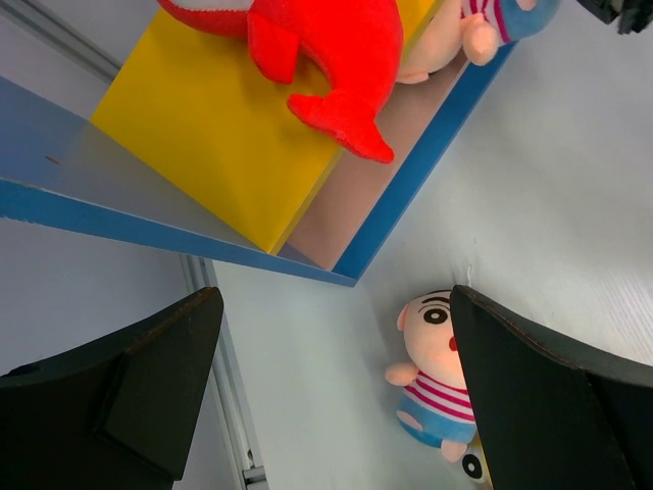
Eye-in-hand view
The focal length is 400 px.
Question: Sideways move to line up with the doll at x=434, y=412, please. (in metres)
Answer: right: 0.103 m

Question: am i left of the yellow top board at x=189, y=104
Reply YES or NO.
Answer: NO

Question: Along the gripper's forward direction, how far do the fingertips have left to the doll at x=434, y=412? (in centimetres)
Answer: 5.0 cm

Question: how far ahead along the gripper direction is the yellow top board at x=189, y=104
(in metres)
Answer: 0.188 m

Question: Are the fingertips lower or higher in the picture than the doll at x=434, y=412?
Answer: higher

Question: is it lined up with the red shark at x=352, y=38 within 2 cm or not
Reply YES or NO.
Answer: NO

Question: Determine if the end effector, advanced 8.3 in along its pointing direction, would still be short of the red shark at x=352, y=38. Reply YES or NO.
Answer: NO

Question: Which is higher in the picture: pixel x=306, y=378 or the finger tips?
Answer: the finger tips

